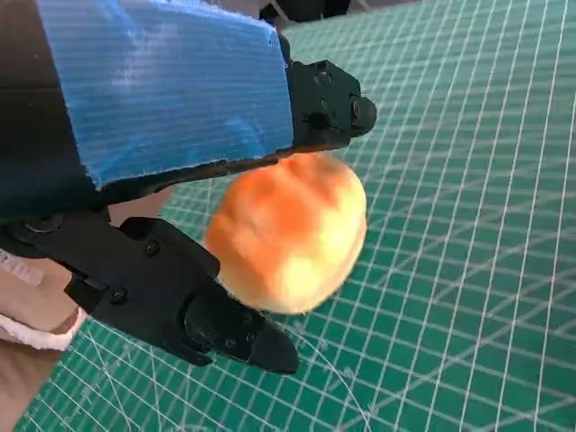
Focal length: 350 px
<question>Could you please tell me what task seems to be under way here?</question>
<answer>The gripper seems to be reaching for the rounded orange and yellow object, perhaps to pick it up.</answer>
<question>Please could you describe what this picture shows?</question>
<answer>A black gripper with blue tape on it is open beside a rounded orange and yellow object on a green mat with a white grid, with some brownish items at the left edge.</answer>
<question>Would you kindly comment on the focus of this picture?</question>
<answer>The picture is rather soft, and the rounded object near the gripper looks blurry.</answer>
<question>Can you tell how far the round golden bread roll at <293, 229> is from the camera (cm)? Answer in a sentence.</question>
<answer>It's about 13.8 centimetres away.</answer>
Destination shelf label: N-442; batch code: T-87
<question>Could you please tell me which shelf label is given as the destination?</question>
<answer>The destination shelf label is N-442.</answer>
